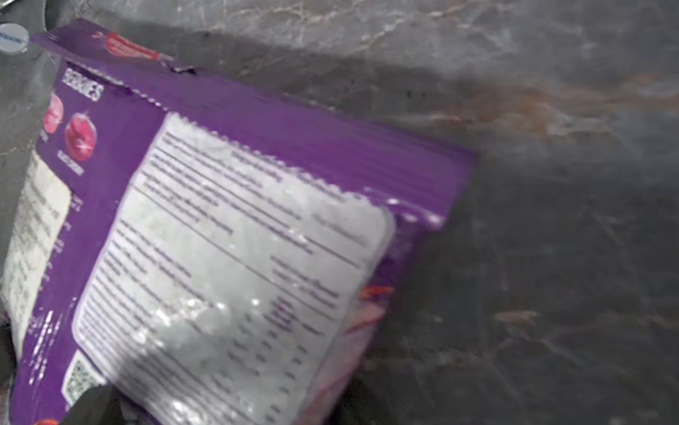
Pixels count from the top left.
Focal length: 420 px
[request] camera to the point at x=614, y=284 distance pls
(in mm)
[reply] Roughly 95 mm from the viewpoint.
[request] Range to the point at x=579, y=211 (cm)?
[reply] Looks like 9.7 cm.
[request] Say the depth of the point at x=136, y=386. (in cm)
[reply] Roughly 9.2 cm from the viewpoint.
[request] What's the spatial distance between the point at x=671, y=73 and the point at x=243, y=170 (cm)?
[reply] Roughly 8.0 cm in a straight line.
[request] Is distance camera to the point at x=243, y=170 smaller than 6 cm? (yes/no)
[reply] no
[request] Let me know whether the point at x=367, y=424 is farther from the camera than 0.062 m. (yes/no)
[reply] yes
